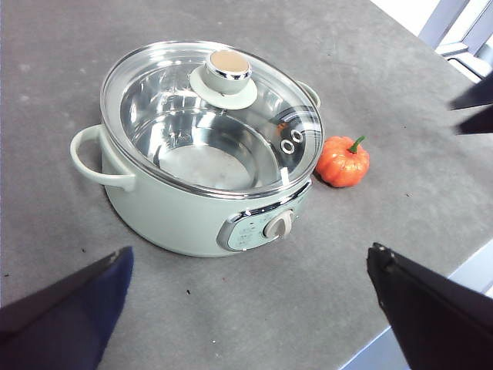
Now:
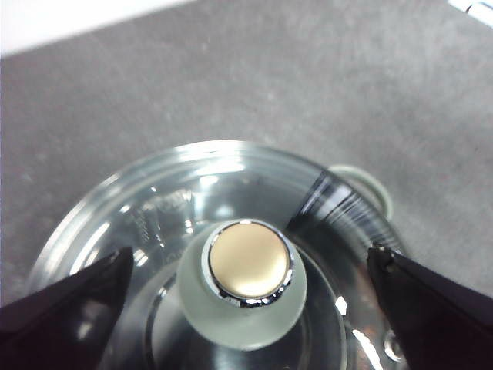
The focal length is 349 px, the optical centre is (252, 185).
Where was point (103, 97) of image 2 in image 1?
[141, 36]
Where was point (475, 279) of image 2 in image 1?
[379, 193]
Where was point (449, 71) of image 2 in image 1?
[399, 77]
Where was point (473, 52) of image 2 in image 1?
[422, 70]
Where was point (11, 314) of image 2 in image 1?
on the gripper
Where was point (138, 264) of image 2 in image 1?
[159, 108]
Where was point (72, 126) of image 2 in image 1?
[117, 49]
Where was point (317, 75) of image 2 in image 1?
[300, 59]
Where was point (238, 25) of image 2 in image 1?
[248, 16]
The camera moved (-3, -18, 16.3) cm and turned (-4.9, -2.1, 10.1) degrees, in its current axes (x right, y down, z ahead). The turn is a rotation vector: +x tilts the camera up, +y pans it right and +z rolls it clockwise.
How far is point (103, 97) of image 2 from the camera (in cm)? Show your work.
In image 1: (141, 36)
Lens distortion: small
With the camera's turn undone = (141, 36) rotated by (4.9, 2.1, -10.1) degrees = (123, 23)
Parallax in y = 23 − 97 = -74 px
Pixels from centre = 23 − 185 = -162 px
Depth = (focal length × move down − pixels from centre × move ahead) ÷ parallax = (349 × (-18) − (-162) × 16.3) ÷ (-74) = (-6282 − (-2640.6)) ÷ (-74) = -3641.4 ÷ (-74) = 49.2 cm
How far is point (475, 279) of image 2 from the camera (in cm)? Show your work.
In image 1: (379, 193)
Lens distortion: small
With the camera's turn undone = (379, 193) rotated by (4.9, 2.1, -10.1) degrees = (391, 139)
Parallax in y = 139 − 279 = -140 px
Pixels from centre = 139 − 185 = -46 px
Depth = (focal length × move down − pixels from centre × move ahead) ÷ parallax = (349 × (-18) − (-46) × 16.3) ÷ (-140) = (-6282 − (-749.8)) ÷ (-140) = -5532.2 ÷ (-140) = 39.5 cm
